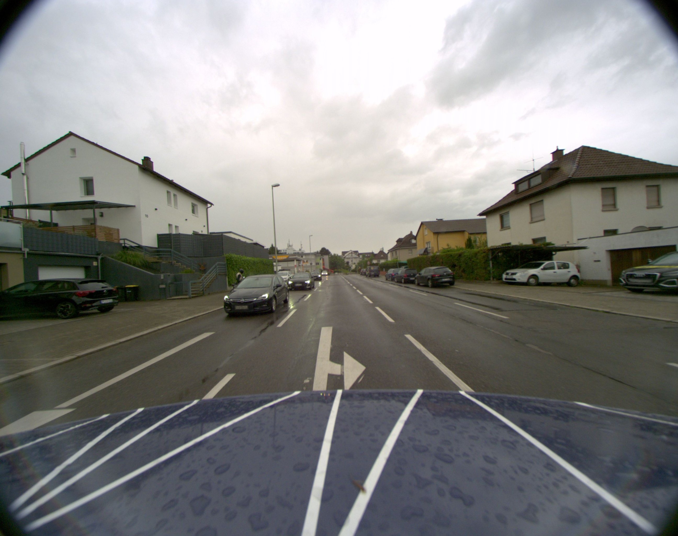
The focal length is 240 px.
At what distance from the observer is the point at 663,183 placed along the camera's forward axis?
15962mm

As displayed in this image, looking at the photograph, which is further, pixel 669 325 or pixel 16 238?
pixel 16 238

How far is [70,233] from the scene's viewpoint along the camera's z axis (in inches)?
564

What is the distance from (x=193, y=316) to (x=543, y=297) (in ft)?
47.9

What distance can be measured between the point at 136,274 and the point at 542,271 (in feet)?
77.8

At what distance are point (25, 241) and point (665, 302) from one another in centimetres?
2534

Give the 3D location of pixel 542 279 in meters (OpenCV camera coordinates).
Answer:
(11.51, 0.49, 13.54)

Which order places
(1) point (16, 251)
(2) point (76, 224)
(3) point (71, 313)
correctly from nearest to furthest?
1. (3) point (71, 313)
2. (1) point (16, 251)
3. (2) point (76, 224)

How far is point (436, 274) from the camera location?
16.6 meters

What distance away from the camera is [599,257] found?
1471cm

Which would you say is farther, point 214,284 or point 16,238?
point 214,284

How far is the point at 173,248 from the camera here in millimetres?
18479

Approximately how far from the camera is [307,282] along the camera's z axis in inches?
742

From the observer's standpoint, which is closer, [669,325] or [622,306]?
[669,325]

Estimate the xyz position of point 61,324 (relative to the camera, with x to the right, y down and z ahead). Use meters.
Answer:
(-9.68, 1.85, 8.26)

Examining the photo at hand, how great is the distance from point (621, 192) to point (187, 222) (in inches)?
1334

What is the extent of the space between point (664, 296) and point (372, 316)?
10853mm

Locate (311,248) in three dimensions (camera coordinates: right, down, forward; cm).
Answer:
(-728, -556, 5921)

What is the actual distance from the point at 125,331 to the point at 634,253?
23710 millimetres

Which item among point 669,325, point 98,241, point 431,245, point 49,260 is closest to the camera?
point 669,325

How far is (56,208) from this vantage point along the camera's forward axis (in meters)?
14.3

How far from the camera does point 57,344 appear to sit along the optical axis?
595cm

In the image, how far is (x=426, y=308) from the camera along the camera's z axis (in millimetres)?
9561
